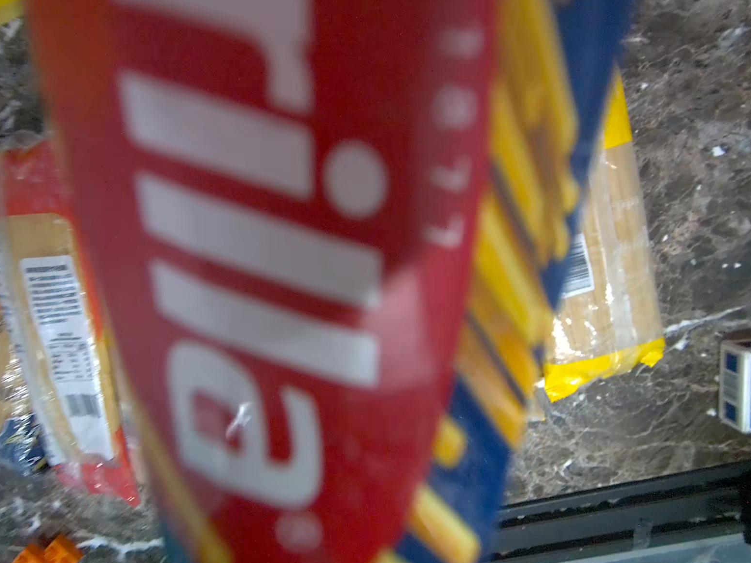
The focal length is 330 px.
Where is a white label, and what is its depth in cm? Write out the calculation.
Pixel: (48, 274)
Edge pixels: (44, 257), (95, 453)
Apparent span = √((95 − 44)² + (453 − 257)²) = 203 px
Real span ≈ 15.7 cm
Distance = focal length × real span ÷ apparent span = 330 × 15.7 ÷ 203 = 25.5 cm
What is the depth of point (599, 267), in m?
0.22
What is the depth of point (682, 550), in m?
0.27
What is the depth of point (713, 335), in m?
0.25
